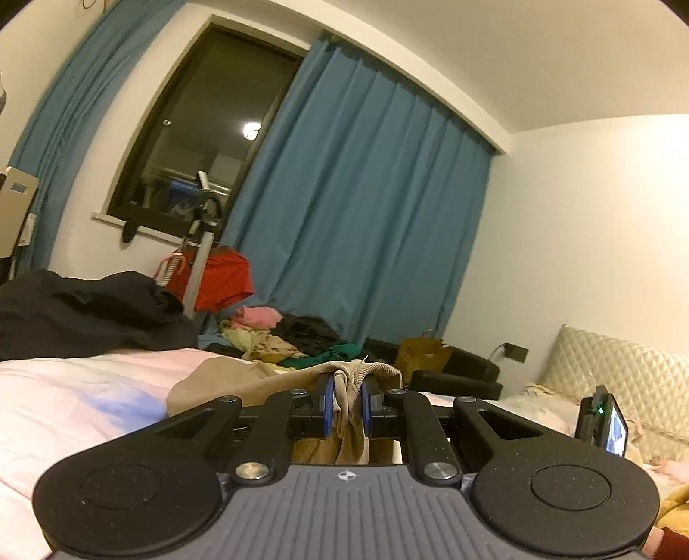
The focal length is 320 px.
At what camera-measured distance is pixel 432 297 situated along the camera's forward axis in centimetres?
242.1

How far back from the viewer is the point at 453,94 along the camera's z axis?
196.4 centimetres

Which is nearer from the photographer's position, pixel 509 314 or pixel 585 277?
pixel 585 277

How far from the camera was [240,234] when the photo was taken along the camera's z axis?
1.623 meters

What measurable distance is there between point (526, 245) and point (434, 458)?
2.390 m

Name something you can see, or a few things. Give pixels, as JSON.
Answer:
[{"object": "tan garment", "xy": [241, 381]}, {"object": "pink bedsheet", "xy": [65, 396]}]

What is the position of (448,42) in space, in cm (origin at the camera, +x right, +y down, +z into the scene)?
(66.9, -171.6, 151.6)

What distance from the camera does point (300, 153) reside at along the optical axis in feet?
5.551

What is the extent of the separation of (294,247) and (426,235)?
100.9cm

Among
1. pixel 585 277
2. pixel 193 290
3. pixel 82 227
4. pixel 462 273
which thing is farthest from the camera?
pixel 462 273

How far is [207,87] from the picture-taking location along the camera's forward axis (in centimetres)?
155.6

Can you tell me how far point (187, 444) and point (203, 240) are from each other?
1.173 metres

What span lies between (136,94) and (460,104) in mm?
2258

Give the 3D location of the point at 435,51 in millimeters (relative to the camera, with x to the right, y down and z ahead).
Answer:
(608, -1730, 1650)

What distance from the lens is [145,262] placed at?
5.066ft

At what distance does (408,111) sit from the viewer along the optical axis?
1955 millimetres

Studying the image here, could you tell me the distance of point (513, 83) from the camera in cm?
167.0

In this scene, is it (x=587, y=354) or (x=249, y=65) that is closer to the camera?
(x=587, y=354)
